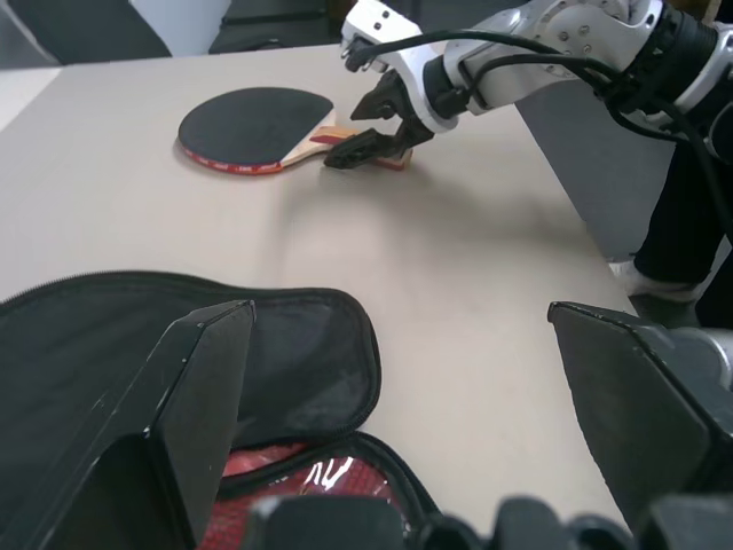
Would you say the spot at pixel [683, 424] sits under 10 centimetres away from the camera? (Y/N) Y.
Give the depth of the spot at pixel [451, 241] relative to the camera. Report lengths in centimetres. 36.7 centimetres.
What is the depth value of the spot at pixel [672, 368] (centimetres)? 6.6 centimetres.
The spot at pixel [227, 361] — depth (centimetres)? 8.5 centimetres.
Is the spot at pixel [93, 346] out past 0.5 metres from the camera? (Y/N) N.
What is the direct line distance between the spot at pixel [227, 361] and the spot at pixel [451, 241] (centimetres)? 30.1 centimetres.
